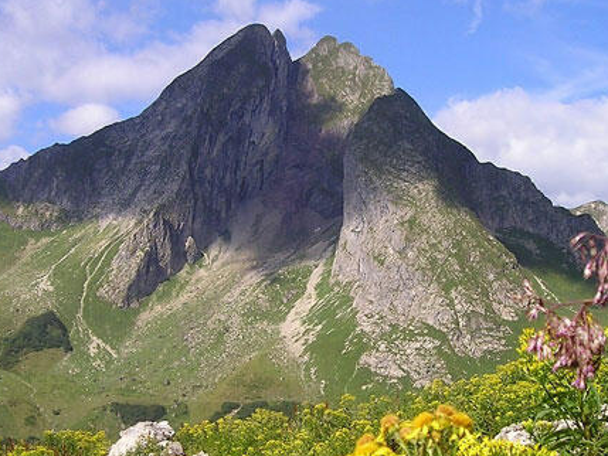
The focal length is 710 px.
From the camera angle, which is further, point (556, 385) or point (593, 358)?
point (556, 385)

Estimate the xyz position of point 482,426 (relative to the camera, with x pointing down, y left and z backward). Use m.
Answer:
(9.83, -8.80, -35.00)

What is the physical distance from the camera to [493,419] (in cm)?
3511

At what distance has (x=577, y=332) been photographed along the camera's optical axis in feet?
20.2

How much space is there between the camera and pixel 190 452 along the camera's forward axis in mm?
57698

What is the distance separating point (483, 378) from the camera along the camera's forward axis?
4347 centimetres

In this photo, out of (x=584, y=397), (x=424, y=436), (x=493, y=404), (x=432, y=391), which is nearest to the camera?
(x=424, y=436)

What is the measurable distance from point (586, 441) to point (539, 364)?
58.3 inches

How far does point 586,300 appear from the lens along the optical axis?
5.53 meters

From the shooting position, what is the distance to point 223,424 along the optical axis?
54022 millimetres

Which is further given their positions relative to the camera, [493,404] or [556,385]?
[493,404]

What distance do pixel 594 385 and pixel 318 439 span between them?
36939 mm

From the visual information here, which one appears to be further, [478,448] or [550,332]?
[478,448]

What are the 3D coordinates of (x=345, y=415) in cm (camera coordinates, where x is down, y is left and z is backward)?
(1304, -284, -4898)

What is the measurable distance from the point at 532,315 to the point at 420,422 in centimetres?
155

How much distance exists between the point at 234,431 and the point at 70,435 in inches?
527

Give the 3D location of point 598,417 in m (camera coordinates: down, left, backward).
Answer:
(2.76, -4.30, -10.40)

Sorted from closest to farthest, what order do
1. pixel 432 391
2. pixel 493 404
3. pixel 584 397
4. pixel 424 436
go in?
pixel 424 436, pixel 584 397, pixel 493 404, pixel 432 391

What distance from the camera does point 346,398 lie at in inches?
2024

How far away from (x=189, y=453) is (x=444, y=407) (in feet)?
180

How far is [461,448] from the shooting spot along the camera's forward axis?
8820 millimetres

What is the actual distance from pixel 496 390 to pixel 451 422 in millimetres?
30265

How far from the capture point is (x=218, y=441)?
170ft
